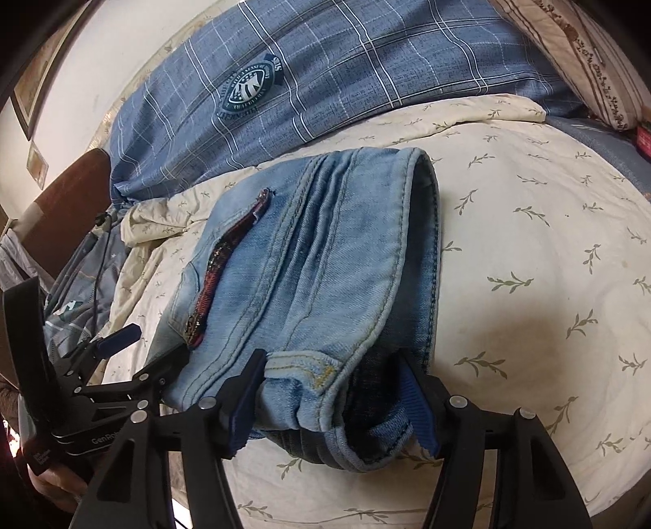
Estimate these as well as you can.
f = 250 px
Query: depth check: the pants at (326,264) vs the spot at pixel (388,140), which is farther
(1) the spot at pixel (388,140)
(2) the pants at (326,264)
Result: 1
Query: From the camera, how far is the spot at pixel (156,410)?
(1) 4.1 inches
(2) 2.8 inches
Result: 1
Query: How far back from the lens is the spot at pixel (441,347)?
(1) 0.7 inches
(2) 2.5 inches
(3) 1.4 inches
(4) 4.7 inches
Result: 4
